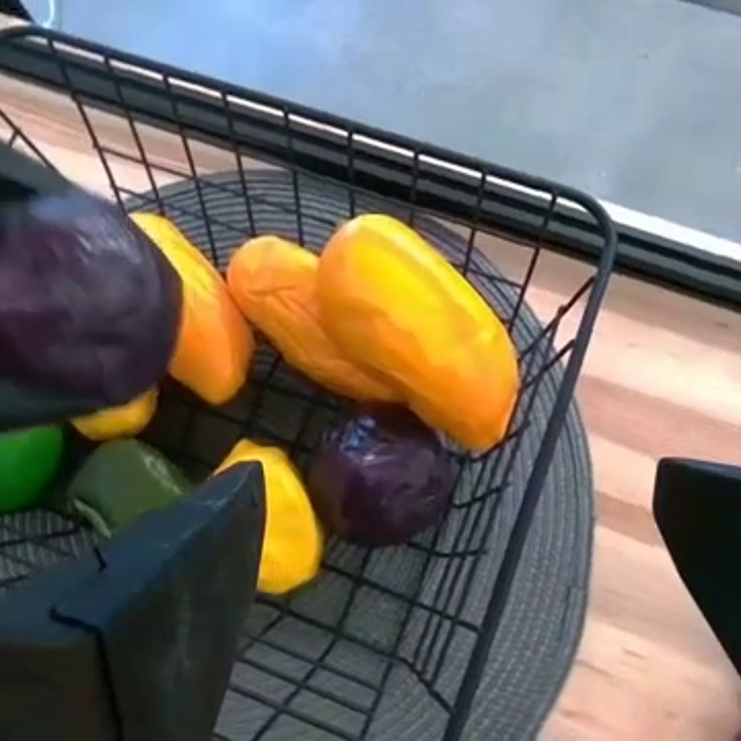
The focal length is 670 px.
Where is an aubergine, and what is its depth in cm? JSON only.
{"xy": [68, 297], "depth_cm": 17.5}
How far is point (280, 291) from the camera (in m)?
0.311
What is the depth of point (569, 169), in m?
1.382
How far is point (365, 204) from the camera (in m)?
0.393
